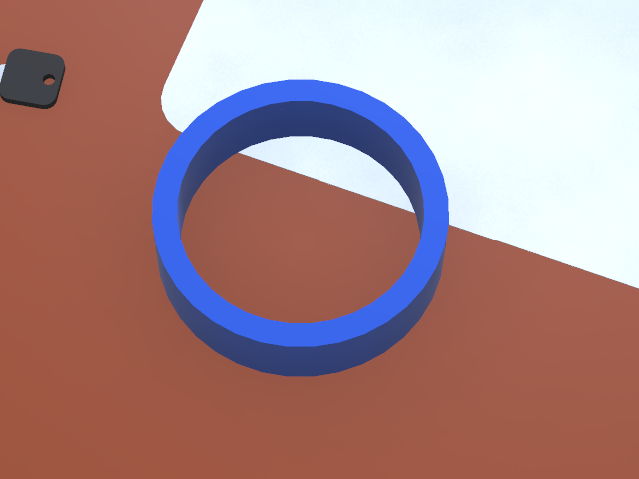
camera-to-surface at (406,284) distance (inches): 28
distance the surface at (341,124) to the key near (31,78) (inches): 4
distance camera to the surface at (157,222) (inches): 29
